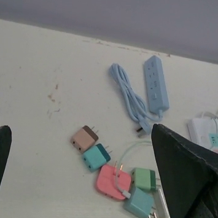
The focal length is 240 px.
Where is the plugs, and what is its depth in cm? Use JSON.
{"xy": [83, 130], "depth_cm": 50.1}
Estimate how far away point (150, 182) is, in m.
0.472
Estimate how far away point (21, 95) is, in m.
0.540
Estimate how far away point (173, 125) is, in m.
0.606
